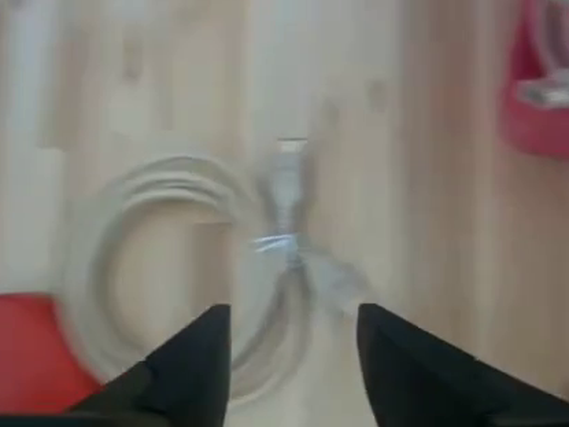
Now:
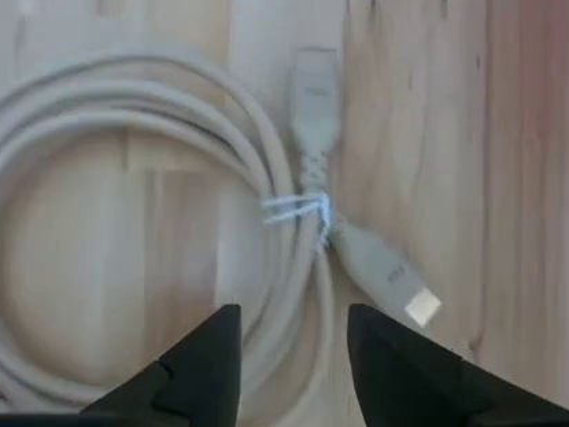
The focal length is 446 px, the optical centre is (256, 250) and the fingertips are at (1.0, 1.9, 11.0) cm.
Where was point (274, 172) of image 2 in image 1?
[257, 222]
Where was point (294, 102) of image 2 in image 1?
[273, 176]
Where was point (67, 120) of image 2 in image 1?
[142, 196]
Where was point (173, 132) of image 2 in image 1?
[198, 200]
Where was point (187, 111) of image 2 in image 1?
[205, 187]
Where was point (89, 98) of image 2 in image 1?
[154, 182]
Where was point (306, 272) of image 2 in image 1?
[276, 285]
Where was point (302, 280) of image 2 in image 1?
[273, 290]
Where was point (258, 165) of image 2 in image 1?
[247, 218]
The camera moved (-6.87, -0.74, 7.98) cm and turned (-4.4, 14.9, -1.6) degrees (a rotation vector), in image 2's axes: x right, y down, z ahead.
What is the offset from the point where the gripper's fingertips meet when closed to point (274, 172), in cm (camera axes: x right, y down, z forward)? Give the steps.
Same point in image 1: (257, 222)
Lens distortion: small
Corrected for the turn = (257, 222) rotated by (4.4, -14.9, 1.6) degrees = (139, 184)
Parallax in x = 139 - 274 = -135 px
Pixels from centre = 139 - 256 = -117 px
Depth = (focal length · move right - pixels from centre · move ahead) / parallax = (446 · (-6.87) - (-117) · 7.98) / (-135) = (-3064.02 - (-933.66)) / (-135) = -2130.36 / (-135) = 15.8 cm
Right of the camera = (x - centre x) · depth / focal length = (274 - 256) · 15.8 / 446 = 0.6 cm
Down from the camera = (y - centre y) · depth / focal length = (172 - 250) · 15.8 / 446 = -2.8 cm
Offset = (right, down, depth) - fingertips = (0.6, -2.8, 15.8) - (1.0, 1.9, 11.0) = (-0.4, -4.7, 4.8) cm
Between the fingers? no
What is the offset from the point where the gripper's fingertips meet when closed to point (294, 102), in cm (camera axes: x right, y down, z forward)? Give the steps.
Same point in image 1: (273, 176)
Lens distortion: small
Corrected for the turn = (273, 176) rotated by (4.4, -14.9, 1.6) degrees = (157, 137)
Parallax in x = 157 - 294 = -137 px
Pixels from centre = 157 - 256 = -99 px
Depth = (focal length · move right - pixels from centre · move ahead) / parallax = (446 · (-6.87) - (-99) · 7.98) / (-137) = (-3064.02 - (-790.02)) / (-137) = -2274 / (-137) = 16.6 cm
Right of the camera = (x - centre x) · depth / focal length = (294 - 256) · 16.6 / 446 = 1.4 cm
Down from the camera = (y - centre y) · depth / focal length = (102 - 250) · 16.6 / 446 = -5.5 cm
Offset = (right, down, depth) - fingertips = (1.4, -5.5, 16.6) - (1.0, 1.9, 11.0) = (0.4, -7.4, 5.6) cm
Between the fingers? no
